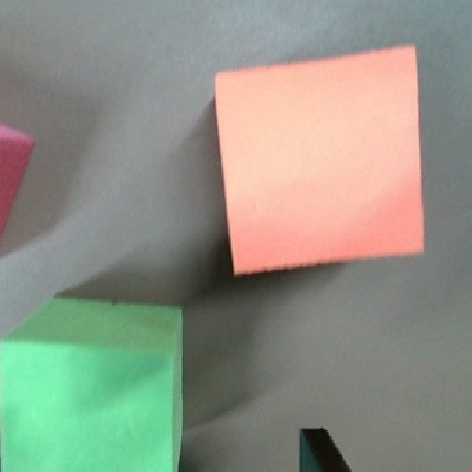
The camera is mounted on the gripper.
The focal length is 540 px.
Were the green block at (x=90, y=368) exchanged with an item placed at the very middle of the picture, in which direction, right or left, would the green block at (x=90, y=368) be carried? right
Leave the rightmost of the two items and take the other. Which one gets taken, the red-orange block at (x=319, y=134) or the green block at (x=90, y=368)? the green block
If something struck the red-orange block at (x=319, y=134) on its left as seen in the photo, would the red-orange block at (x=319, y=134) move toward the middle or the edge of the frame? the edge
